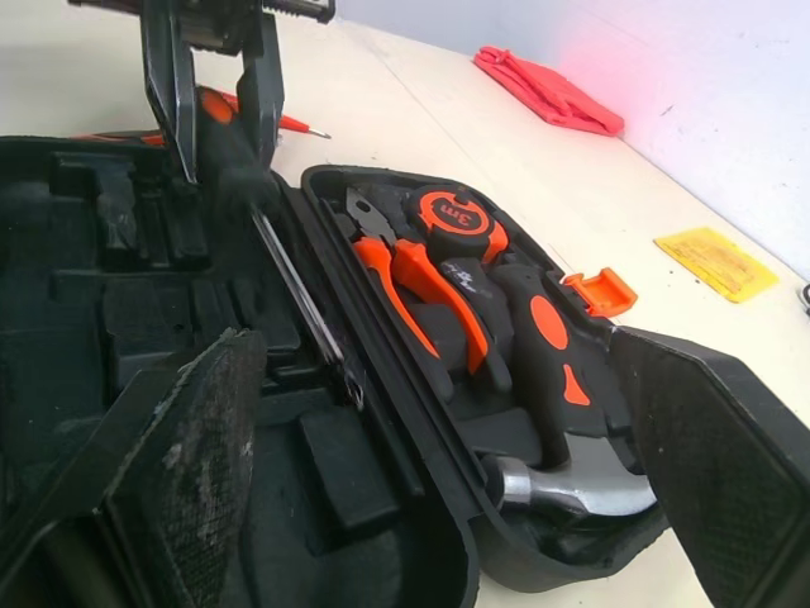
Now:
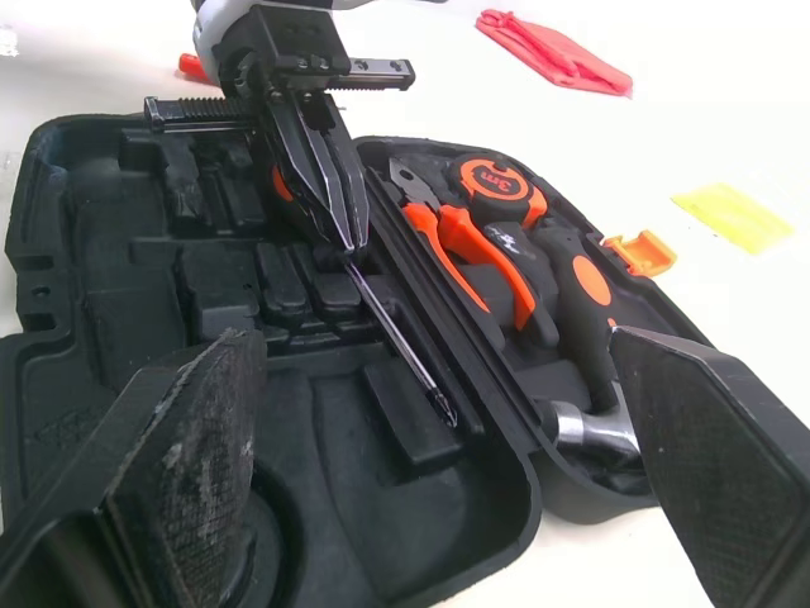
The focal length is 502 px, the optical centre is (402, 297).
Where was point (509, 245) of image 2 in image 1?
[465, 282]
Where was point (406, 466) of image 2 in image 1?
[339, 531]
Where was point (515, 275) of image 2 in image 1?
[470, 315]
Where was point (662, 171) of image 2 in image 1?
[627, 204]
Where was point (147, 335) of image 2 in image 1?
[58, 381]
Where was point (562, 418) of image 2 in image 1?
[508, 477]
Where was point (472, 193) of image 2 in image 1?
[430, 227]
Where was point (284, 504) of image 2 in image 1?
hidden
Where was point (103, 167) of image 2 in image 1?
[31, 192]
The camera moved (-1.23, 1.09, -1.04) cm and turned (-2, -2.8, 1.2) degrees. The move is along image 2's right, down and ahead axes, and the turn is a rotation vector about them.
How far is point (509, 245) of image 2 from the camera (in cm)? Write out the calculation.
Same point in image 1: (465, 282)
Lens distortion: small
Without the rotation = (465, 282) rotated by (2, 2.8, -1.2) degrees = (490, 263)
Parallax in x = 490 - 509 = -19 px
Pixels from centre = 490 - 402 = 88 px
Depth = (focal length * move right - pixels from centre * move ahead) / parallax = (502 * (-1.23) - 88 * (-1.04)) / (-19) = (-617.46 - (-91.52)) / (-19) = -525.94 / (-19) = 27.7 cm
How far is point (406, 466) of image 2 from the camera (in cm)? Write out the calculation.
Same point in image 1: (339, 531)
Lens distortion: small
Without the rotation = (339, 531) rotated by (2, 2.8, -1.2) degrees = (369, 510)
Parallax in y = 510 - 466 = 44 px
Pixels from centre = 510 - 297 = 213 px
Depth = (focal length * move down - pixels from centre * move ahead) / parallax = (502 * 1.09 - 213 * (-1.04)) / 44 = (547.18 - (-221.52)) / 44 = 768.7 / 44 = 17.5 cm
